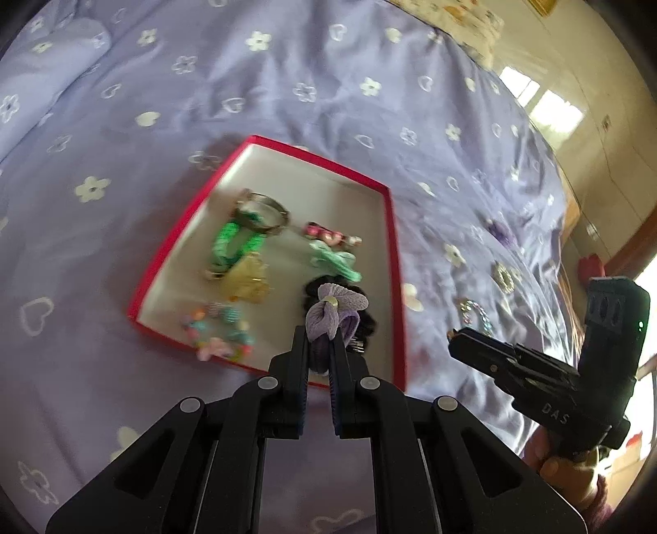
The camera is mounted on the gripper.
which one closer to camera, point [202, 185] or point [398, 381]?
point [398, 381]
How far does the camera sit from point [290, 193], in centimetres? Roughly is fine.
30 cm
Tell me the distance from the camera to point [373, 400]. (in centimetres) Roughly is fine.
7 cm
Given point [209, 192] and point [356, 123], return the one closer to the camera.
point [209, 192]
Given 5 cm, is point [119, 376] nearer the camera than that?
no
What's the length of the vector from point [209, 192] to point [119, 376], in centimetres? Roughly is fine.
19 cm
If you stretched a string from point [290, 193] straight to point [398, 381], how long would it be, in centimetres? Roughly is fine.
24 cm
